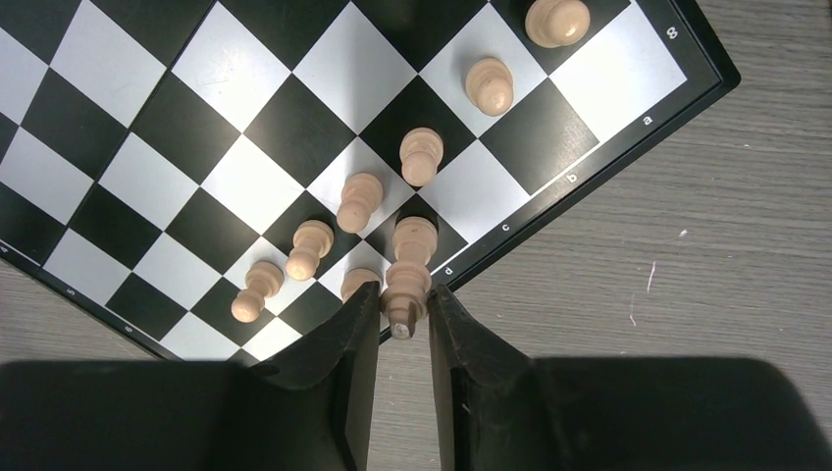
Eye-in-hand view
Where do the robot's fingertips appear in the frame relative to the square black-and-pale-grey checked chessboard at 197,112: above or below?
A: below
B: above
A
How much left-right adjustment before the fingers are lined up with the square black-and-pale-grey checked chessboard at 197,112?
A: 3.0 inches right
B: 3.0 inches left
B
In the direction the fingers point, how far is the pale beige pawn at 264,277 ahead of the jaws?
0.9 inches
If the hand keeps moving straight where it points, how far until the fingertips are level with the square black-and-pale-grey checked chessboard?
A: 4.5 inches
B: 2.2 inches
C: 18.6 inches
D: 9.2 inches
B
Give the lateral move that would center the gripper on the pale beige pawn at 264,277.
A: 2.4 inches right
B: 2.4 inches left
B
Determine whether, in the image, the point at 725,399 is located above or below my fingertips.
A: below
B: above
A
